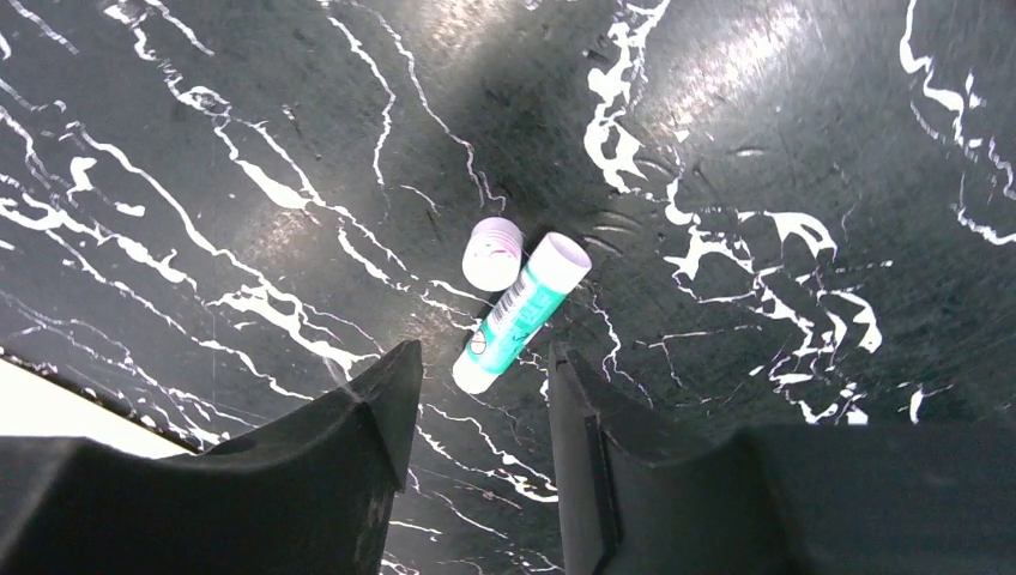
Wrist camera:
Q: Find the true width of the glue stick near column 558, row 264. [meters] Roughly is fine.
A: I'd put it at 0.02 meters.
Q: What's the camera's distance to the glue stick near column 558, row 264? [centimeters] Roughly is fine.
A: Close to 18 centimeters.
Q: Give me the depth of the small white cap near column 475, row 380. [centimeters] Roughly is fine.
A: Maybe 21 centimeters.
